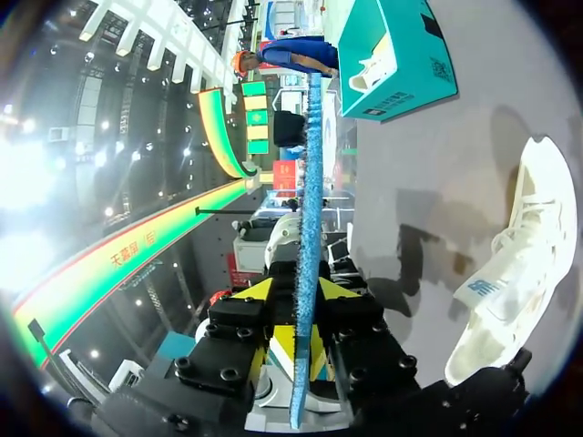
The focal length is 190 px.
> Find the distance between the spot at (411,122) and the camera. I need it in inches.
15.1
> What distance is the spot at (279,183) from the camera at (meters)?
7.265
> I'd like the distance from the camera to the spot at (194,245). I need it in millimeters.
6869
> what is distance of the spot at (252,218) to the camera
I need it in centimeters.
634.7
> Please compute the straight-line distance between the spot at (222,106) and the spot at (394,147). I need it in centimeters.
766.2
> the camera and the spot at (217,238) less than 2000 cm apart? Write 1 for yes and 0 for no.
1
